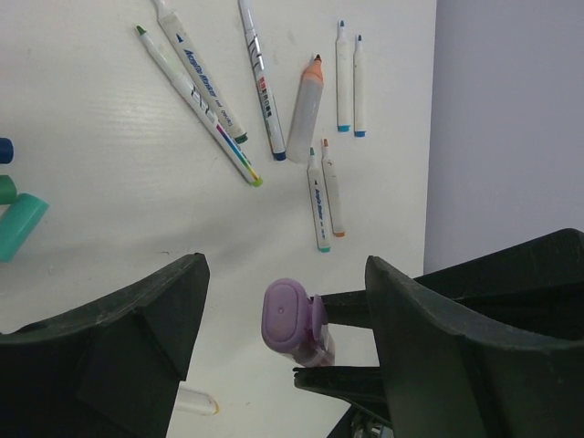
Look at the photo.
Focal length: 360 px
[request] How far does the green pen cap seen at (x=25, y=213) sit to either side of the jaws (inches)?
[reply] 5 inches left
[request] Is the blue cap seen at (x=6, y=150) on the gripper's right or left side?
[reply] left
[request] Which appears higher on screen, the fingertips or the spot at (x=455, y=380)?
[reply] the fingertips
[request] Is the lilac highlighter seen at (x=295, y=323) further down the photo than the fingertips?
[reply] yes
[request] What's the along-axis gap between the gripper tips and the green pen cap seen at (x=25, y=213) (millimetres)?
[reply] 17 millimetres
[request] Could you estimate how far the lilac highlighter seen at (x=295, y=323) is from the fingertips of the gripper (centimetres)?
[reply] 4 centimetres
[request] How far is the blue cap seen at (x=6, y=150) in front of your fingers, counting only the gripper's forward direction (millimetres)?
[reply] 32 millimetres
